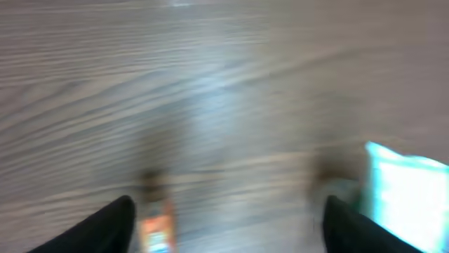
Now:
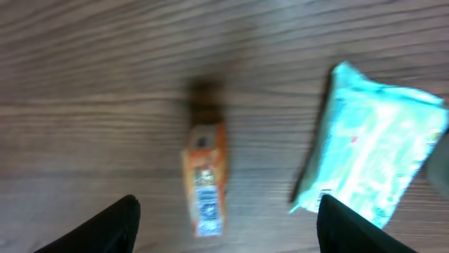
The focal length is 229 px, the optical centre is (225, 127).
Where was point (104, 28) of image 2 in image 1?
[77, 143]
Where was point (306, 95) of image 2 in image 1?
[222, 170]
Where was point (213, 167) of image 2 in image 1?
[165, 229]
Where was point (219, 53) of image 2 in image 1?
[161, 150]
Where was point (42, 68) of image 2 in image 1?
[17, 177]
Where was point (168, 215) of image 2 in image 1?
out of view
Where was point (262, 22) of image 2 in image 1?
[187, 129]
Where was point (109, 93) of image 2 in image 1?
[77, 189]
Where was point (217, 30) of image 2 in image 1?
[159, 137]
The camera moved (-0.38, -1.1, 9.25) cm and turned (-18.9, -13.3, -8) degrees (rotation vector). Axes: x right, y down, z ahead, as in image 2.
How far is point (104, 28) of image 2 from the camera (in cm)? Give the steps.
Same point in image 1: (77, 143)
Lens distortion: small
Corrected for the turn = (77, 143) rotated by (18.9, 13.3, 8) degrees = (144, 52)
Disparity in x = 144 - 104 = 40 px
Pixels from centre = 144 - 225 = -81 px
Depth = (focal length * move right - pixels from centre * move ahead) / disparity = (229 * (-0.38) - (-81) * 9.25) / 40 = (-87.02 - (-749.25)) / 40 = 662.23 / 40 = 16.6 cm
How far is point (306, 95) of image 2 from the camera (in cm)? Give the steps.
Same point in image 1: (222, 170)
Lens distortion: small
Corrected for the turn = (222, 170) rotated by (18.9, 13.3, 8) degrees = (275, 97)
Disparity in x = 275 - 306 = -31 px
Pixels from centre = 275 - 225 = 50 px
Depth = (focal length * move right - pixels from centre * move ahead) / disparity = (229 * (-0.38) - 50 * 9.25) / (-31) = (-87.02 - 462.5) / (-31) = -549.52 / (-31) = 17.7 cm
